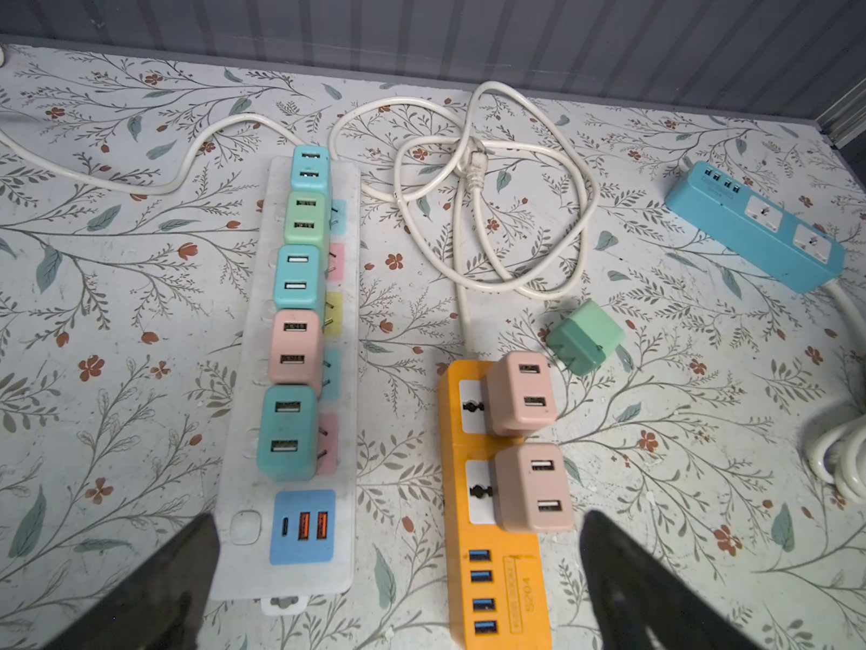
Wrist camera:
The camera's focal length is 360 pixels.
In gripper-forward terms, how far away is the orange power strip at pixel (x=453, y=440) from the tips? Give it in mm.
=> 116 mm
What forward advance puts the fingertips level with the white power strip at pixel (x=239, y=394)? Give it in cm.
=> 12.4 cm
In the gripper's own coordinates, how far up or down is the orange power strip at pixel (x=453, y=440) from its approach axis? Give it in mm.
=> 80 mm down
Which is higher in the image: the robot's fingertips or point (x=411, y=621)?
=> The robot's fingertips
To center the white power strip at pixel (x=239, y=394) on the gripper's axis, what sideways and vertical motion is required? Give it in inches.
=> 3.9 in to the left, 2.1 in down
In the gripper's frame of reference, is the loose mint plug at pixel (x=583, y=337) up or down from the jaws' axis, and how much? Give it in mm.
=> 49 mm down
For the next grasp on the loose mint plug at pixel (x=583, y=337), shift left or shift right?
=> Right
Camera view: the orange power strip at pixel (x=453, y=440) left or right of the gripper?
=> Right
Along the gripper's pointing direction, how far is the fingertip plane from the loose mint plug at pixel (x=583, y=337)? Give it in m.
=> 0.186 m
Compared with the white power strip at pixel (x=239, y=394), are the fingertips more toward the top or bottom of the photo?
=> Bottom
